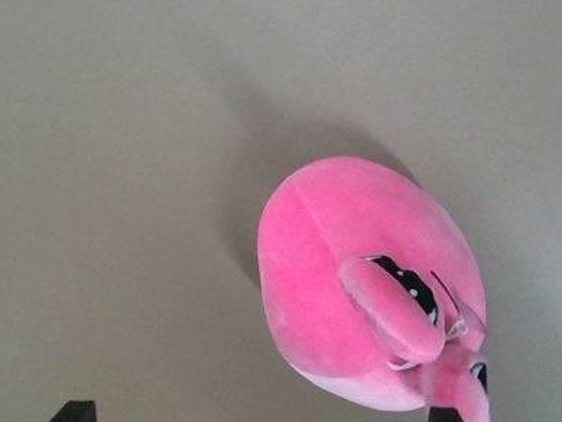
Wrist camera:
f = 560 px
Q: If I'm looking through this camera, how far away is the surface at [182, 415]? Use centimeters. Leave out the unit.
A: 50.3
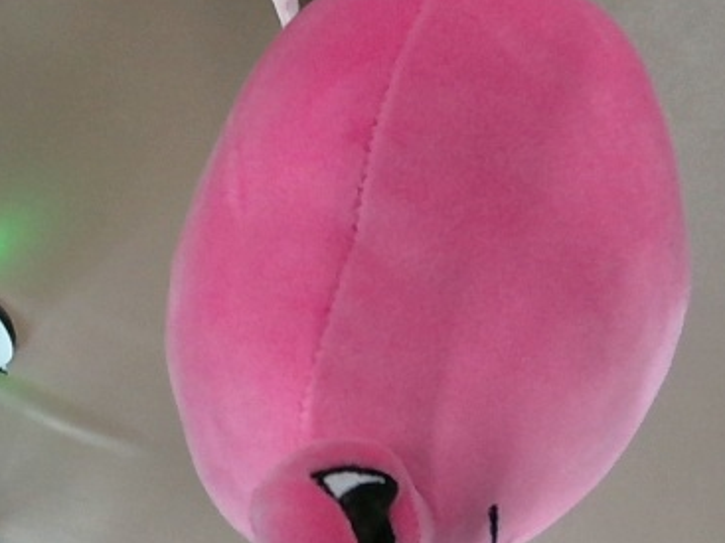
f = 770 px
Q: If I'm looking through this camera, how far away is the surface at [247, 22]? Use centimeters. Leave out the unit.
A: 52.1
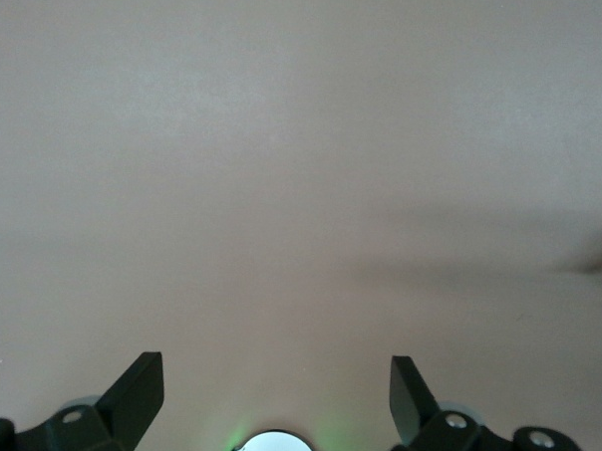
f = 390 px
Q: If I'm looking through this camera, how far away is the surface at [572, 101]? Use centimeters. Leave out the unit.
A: 53.0
